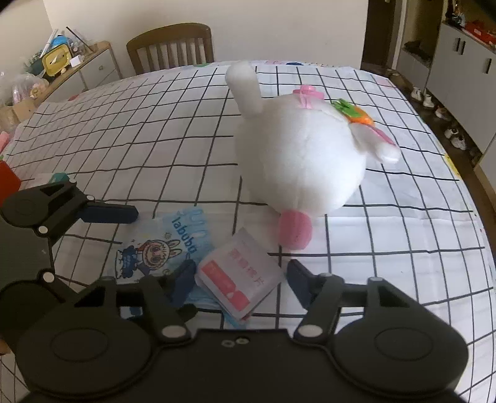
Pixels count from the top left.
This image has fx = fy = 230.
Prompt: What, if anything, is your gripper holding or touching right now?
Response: A small white packet with a red design appears to be between the black gripper's fingers, though it isn't clear whether they are gripping it.

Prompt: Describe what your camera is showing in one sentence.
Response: A white plush toy with pink details and a small carrot lies on a grid-patterned table beside a light blue packet and a small white-and-red packet, with black gripper parts in the foreground and a wooden chair and cabinets behind.

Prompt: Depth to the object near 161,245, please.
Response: 7.0 in

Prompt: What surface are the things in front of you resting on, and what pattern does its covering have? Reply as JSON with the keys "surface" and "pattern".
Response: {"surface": "table", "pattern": "black grid lines on white"}

